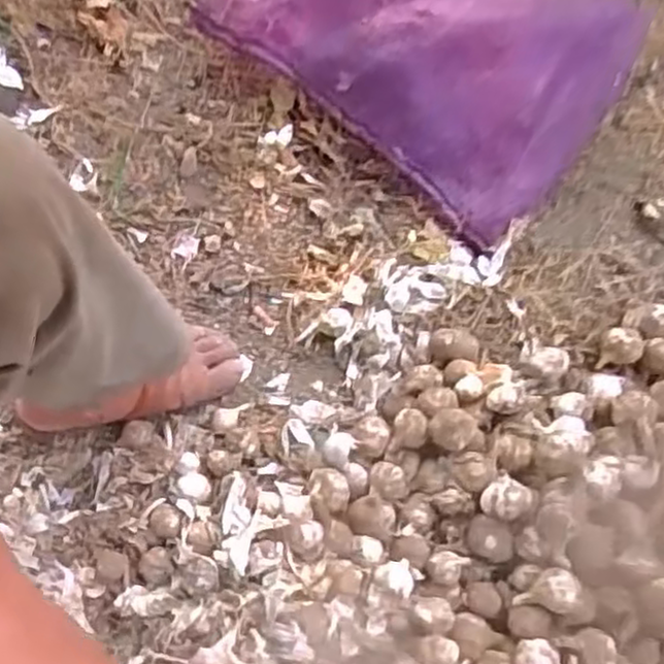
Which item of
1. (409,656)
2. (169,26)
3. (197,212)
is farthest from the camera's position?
(169,26)

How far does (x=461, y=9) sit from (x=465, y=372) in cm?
40.8

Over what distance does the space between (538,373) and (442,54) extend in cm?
37.5

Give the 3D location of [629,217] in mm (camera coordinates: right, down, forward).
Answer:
(329, -121, 1000)

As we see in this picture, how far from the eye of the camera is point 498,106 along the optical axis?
0.95 meters

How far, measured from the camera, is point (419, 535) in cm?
75.9

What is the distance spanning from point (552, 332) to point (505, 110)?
0.26 meters

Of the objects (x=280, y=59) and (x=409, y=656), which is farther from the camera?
(x=280, y=59)

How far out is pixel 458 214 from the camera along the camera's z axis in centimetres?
93.3

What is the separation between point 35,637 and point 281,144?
2.633 feet

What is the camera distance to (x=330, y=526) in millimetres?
739

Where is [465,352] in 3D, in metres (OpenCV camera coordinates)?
(0.133, 0.030, 0.857)

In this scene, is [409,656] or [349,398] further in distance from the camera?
[349,398]

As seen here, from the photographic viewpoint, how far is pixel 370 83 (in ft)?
3.11

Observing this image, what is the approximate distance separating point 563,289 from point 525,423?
7.77 inches

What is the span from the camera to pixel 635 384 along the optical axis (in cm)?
88.7

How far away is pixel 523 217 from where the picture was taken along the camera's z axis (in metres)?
0.95

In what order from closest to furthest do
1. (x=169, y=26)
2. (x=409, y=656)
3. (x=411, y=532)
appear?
(x=409, y=656)
(x=411, y=532)
(x=169, y=26)

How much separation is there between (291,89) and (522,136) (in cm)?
27.3

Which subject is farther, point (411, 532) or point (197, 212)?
point (197, 212)

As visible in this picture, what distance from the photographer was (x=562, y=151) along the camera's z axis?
0.98 m

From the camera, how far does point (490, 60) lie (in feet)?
3.05

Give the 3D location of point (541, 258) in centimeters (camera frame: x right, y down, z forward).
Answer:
(22.6, -7.4, 95.2)
